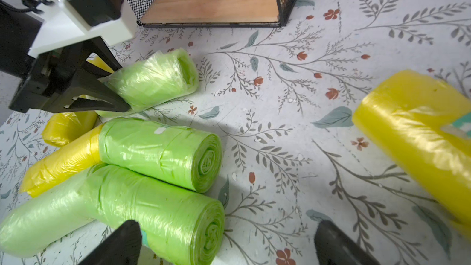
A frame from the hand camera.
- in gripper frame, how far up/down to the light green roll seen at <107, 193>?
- Move 0.050m down.
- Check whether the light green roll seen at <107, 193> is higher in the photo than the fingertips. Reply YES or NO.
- YES.
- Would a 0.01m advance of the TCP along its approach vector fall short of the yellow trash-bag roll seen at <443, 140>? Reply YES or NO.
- YES.
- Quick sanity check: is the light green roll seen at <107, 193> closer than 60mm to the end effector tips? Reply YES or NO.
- NO.
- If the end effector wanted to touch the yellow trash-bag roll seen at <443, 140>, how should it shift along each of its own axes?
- Move 0.116m right, 0.030m up and 0.030m forward.
